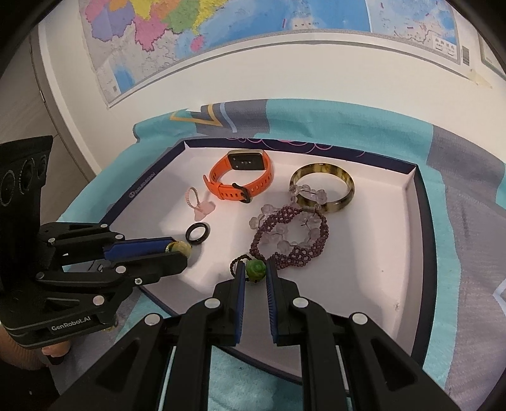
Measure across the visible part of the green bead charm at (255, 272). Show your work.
True span ≈ 1.6 cm
Edge pixels: (255, 259), (255, 282)
Span in pixels = 282 - 259 = 23 px
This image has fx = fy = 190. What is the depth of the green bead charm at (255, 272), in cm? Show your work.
Distance from the camera = focal length · true span / span in pixels = 190 · 1.6 / 23 = 13.2 cm
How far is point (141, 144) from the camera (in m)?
0.422
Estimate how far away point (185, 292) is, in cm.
13.5
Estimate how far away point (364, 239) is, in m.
0.132
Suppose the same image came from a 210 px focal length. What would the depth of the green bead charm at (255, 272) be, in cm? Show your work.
Distance from the camera = focal length · true span / span in pixels = 210 · 1.6 / 23 = 14.6 cm
